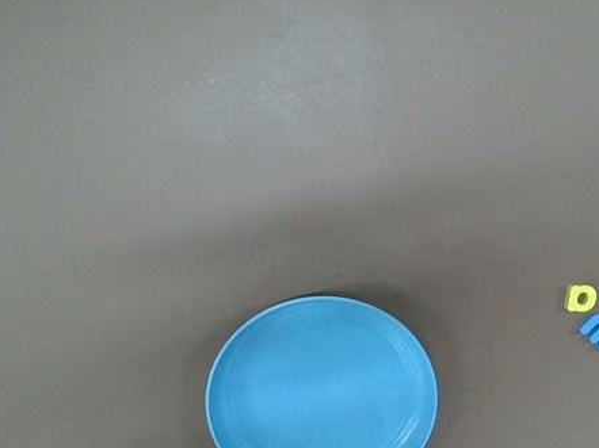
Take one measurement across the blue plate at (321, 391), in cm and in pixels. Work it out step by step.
Physical size ≈ 19.7 cm
Edge pixels: (206, 399), (437, 399)
Apparent size = 437 − 206 = 231 px
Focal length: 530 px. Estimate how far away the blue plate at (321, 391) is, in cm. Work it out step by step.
Distance = focal length × physical size / apparent size = 530 × 19.7 / 231 = 45.2 cm
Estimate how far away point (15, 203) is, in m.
0.407
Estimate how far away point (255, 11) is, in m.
0.380
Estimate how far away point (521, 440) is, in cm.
50.1
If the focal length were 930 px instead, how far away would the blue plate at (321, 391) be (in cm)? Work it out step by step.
Distance = focal length × physical size / apparent size = 930 × 19.7 / 231 = 79.3 cm
